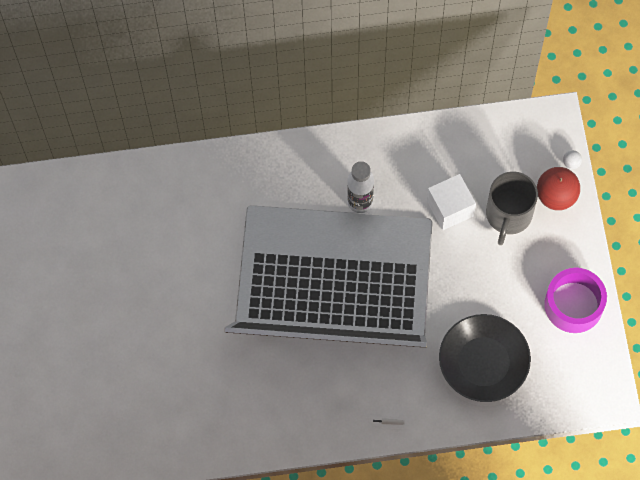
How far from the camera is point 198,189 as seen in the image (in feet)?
10.339

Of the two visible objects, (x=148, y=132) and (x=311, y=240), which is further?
(x=148, y=132)

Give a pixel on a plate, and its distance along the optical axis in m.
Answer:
[484,358], 3.041 m

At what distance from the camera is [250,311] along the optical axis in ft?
10.050

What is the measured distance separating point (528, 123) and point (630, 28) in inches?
37.50

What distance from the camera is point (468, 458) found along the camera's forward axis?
3.731m

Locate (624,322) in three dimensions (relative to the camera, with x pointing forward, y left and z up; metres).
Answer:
(3.824, -0.609, -0.165)

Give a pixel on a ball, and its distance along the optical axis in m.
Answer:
[572, 159], 3.130 m

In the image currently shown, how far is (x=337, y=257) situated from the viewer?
10.154ft

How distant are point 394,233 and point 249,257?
239 millimetres

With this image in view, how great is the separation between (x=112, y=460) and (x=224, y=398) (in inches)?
7.90

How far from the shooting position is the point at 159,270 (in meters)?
3.103

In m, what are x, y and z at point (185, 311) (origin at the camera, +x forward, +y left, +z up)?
(3.078, 0.217, -0.115)

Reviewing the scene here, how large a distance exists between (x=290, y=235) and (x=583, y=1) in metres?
1.246

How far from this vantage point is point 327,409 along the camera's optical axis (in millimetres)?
3019

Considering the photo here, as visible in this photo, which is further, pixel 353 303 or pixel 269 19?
pixel 269 19

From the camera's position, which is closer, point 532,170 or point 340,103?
point 532,170

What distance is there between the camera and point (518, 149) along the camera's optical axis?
3170 mm

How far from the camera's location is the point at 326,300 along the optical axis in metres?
3.069
